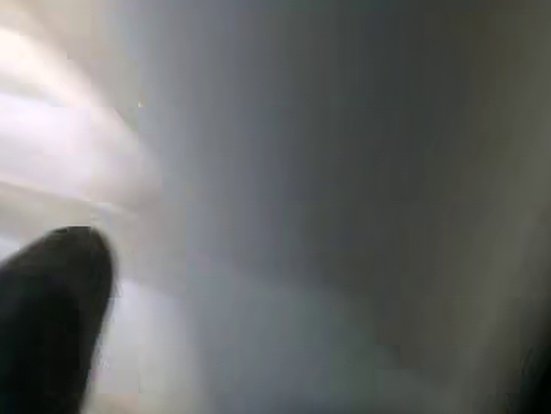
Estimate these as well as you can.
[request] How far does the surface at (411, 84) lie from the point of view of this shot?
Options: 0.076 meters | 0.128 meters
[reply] 0.076 meters
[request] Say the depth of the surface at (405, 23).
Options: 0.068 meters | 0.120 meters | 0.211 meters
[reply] 0.068 meters
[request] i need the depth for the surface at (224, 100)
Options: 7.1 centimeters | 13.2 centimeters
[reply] 7.1 centimeters
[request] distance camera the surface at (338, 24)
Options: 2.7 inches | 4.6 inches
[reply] 2.7 inches
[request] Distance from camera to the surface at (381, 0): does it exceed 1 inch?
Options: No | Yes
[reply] Yes
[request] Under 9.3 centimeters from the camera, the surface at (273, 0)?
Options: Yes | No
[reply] Yes
